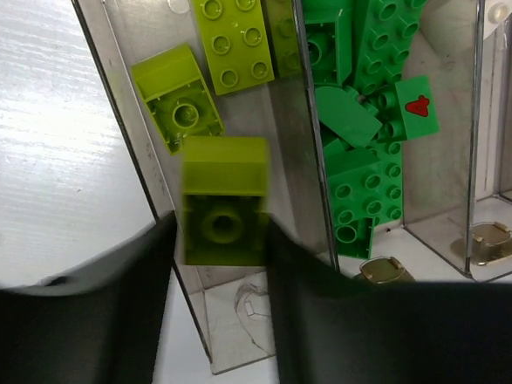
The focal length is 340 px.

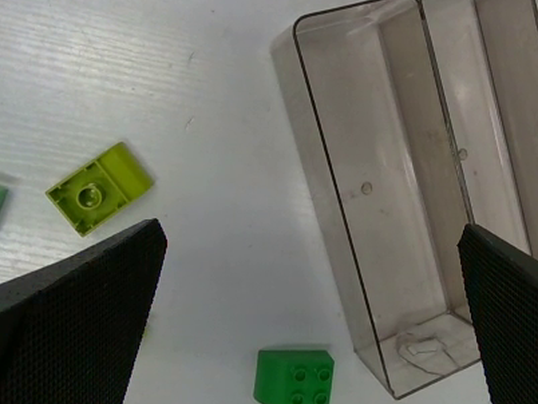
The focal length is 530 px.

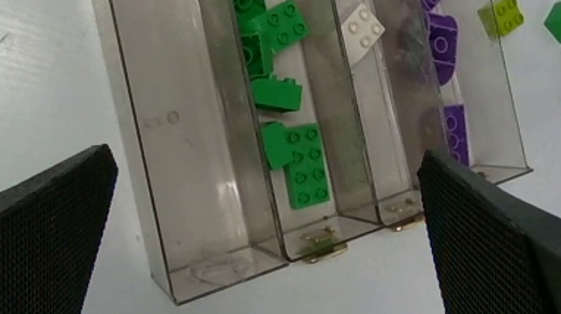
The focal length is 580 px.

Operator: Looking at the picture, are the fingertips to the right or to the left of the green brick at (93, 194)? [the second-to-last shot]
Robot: right
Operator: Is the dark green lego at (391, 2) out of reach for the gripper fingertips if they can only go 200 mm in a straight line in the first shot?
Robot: no
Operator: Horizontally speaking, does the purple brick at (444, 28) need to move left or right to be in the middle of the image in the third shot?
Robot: left
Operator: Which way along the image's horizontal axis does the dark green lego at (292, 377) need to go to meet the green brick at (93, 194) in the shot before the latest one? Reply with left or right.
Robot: left
